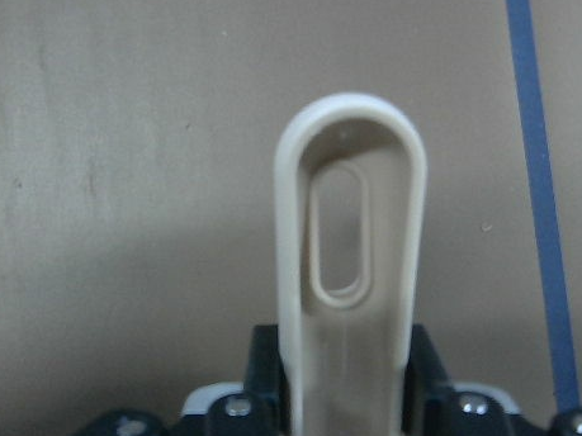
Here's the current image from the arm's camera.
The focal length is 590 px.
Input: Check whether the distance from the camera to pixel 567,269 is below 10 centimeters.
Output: No.
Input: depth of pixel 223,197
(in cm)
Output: About 22.8 centimeters from the camera.
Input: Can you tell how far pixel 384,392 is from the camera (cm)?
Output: About 14.9 centimeters from the camera.
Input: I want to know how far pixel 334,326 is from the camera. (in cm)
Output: It's roughly 15.7 centimeters from the lens.
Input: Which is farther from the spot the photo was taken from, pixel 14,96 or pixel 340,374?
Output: Pixel 14,96 lies farther out.
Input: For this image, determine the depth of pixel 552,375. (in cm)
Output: Pixel 552,375 sits about 22.8 centimeters away.
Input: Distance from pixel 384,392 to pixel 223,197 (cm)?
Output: approx 10.7 centimeters
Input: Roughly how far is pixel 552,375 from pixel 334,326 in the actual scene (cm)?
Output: ~12.0 centimeters
